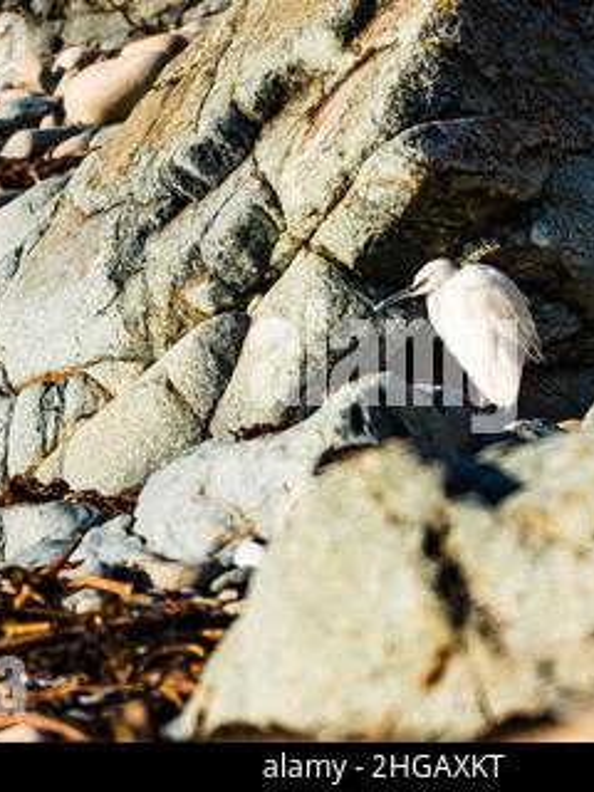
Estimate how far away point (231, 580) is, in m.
6.754
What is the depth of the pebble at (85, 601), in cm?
660.9
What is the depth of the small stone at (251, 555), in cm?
700.2
